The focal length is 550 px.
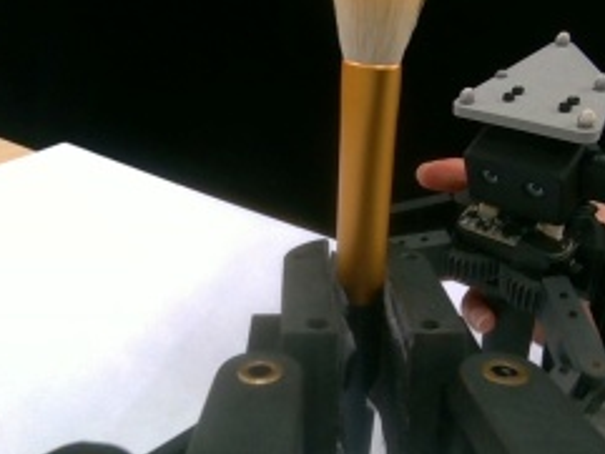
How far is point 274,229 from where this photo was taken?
49.1 cm

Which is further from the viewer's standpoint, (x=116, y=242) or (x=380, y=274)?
(x=116, y=242)

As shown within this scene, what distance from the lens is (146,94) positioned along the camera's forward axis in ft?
4.014

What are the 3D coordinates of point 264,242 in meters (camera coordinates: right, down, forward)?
(-0.032, 0.013, 0.463)

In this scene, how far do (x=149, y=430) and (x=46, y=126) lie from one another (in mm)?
1259

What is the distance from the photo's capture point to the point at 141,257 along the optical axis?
0.398m

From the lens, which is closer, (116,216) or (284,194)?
(116,216)

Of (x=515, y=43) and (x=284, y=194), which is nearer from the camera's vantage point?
(x=515, y=43)

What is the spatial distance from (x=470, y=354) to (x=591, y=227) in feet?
0.575

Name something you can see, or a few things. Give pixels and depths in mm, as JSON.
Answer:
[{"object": "brush", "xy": [370, 179], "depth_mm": 88}]

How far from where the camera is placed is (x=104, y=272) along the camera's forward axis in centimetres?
36.9

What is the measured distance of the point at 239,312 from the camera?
1.205 ft

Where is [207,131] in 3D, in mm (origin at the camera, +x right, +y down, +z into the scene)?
(-210, -209, 1207)

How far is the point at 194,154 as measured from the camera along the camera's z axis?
123.7cm

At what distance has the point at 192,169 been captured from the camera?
49.28 inches

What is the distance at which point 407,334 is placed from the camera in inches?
3.03

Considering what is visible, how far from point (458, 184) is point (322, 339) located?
0.631 ft

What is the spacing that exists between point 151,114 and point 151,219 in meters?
0.852
